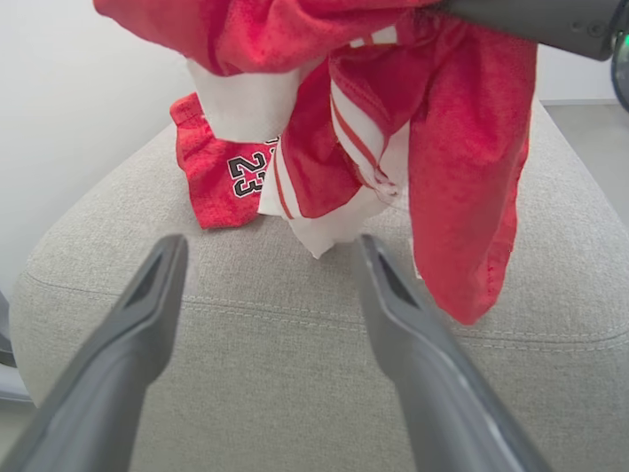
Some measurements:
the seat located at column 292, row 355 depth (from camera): 304 mm
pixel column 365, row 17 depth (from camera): 145 mm
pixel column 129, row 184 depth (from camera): 445 mm
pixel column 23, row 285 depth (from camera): 377 mm
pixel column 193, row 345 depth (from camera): 320 mm
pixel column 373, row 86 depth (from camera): 185 mm
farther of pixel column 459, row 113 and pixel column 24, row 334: pixel column 24, row 334
